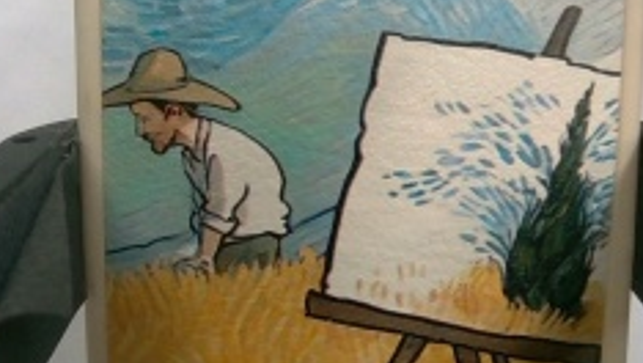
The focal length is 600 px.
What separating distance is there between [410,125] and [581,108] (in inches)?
0.94

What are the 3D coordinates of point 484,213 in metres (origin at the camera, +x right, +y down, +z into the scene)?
(0.022, 0.004, 0.080)

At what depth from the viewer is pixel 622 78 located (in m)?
0.082

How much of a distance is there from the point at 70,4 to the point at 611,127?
177mm

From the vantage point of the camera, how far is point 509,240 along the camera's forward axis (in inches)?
3.19

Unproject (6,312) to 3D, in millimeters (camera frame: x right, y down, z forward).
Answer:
(-35, 15, 67)

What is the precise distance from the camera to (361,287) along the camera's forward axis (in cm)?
8.0

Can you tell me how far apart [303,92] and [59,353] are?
8.9 cm

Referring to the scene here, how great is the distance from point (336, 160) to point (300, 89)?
0.011 meters

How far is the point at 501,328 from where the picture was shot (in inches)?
3.22

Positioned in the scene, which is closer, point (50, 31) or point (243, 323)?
point (243, 323)

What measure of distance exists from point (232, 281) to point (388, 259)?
0.021 m

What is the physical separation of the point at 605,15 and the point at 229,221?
2.30 inches

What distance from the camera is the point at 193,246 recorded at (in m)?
0.080

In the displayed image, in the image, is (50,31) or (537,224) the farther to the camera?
(50,31)

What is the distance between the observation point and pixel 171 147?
3.15 inches

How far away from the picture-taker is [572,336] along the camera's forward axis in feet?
0.271

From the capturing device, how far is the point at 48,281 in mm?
76

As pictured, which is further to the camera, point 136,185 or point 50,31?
point 50,31

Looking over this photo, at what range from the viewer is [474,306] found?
81 mm

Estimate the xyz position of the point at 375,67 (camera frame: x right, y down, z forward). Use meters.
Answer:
(0.007, -0.015, 0.079)
